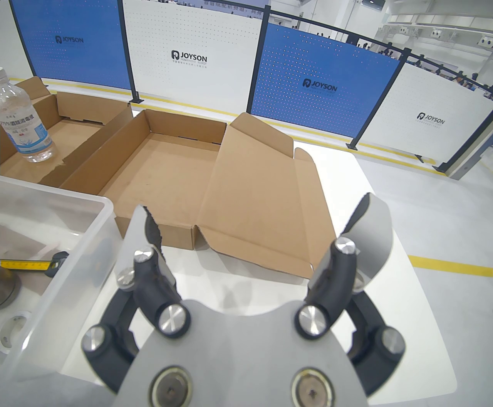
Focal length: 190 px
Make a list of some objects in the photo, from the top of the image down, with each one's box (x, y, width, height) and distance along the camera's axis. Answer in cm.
white partition panel: [124, 0, 137, 114]; 200.6 cm
blue partition panel: [251, 24, 147, 114]; 203.1 cm
white partition panel: [362, 64, 131, 98]; 205.3 cm
open cardboard box: [0, 77, 133, 110]; 46.6 cm
open cardboard box: [61, 110, 274, 168]; 34.8 cm

